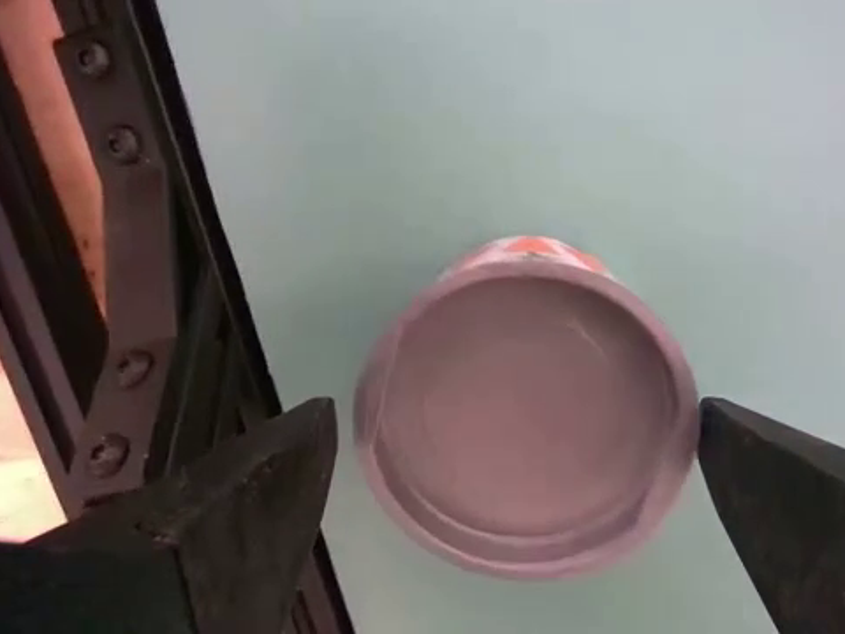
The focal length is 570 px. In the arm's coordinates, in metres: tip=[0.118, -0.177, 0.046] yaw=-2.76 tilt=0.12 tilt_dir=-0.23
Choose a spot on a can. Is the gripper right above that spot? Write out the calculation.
Can: at (525, 418)
Where the gripper would land: (518, 421)
Offset right in the image ≈ 0.001 m
Offset up in the image ≈ 0.001 m
Image right, in the arm's axes = (cos(yaw), sin(yaw)) = (cos(-2.76), sin(-2.76)) = (-0.928, -0.372)
Image up, in the arm's axes = (-sin(yaw), cos(yaw)) = (0.372, -0.928)
Move = offset right × image right + offset up × image up = 0.001 × (-0.928, -0.372) + 0.001 × (0.372, -0.928) = (-0.001, -0.001) m
Goal = tip + move = (0.118, -0.177) + (-0.001, -0.001) = (0.117, -0.178) m
Length of the move = √((-0.001)² + (-0.001)²) = 0.001 m
Lined up (within 0.02 m)? 0.001 < 0.02, so yes
